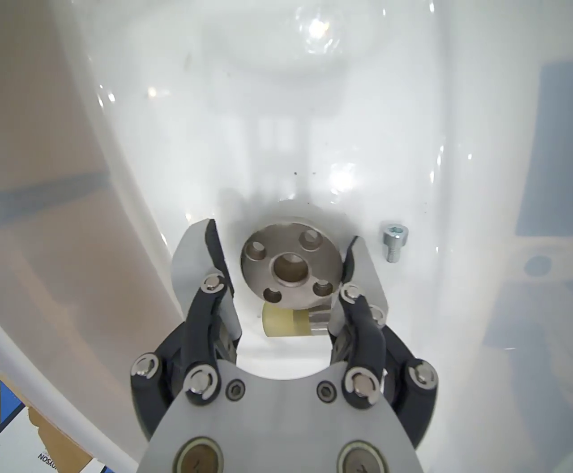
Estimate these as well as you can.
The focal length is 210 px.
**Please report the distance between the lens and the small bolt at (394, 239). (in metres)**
Approximately 0.114 metres.

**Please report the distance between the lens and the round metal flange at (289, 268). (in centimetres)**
About 12.4 centimetres from the camera.

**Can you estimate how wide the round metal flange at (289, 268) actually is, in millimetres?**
56 millimetres

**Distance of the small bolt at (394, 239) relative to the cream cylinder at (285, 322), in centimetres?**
roughly 8.3 centimetres

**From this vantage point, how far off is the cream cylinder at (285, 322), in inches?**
Approximately 5.5 inches.

